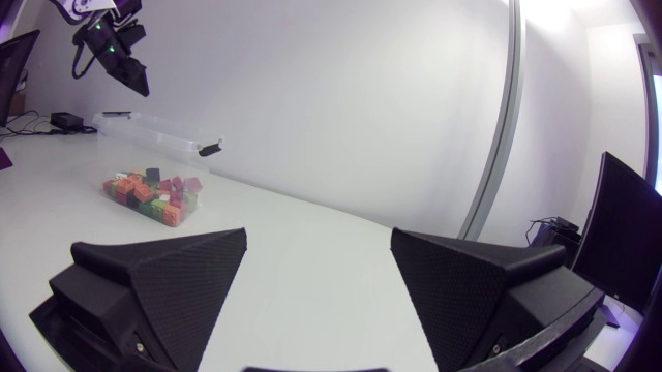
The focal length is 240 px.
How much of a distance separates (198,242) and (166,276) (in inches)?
0.83

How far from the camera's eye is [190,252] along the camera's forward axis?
6.6 centimetres

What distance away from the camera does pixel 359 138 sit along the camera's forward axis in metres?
0.786

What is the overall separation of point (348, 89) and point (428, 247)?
2.422ft

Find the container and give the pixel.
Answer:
(155, 130)

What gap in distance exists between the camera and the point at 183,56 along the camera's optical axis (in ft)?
2.236

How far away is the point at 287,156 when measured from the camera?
78.8 centimetres

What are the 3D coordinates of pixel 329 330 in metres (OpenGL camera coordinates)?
(0.011, -0.218, -0.276)

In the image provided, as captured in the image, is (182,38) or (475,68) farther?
(475,68)

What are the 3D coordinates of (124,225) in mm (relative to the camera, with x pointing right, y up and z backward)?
(-365, -96, -315)

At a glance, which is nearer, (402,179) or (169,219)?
(169,219)

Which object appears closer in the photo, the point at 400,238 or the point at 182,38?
the point at 400,238

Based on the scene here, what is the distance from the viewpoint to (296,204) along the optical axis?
739 mm

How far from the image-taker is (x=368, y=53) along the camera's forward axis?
720 millimetres

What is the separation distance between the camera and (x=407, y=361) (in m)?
0.233

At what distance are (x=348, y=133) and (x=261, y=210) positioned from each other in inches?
15.03

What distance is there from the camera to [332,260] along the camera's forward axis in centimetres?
46.9

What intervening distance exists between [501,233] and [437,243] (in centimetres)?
121.1
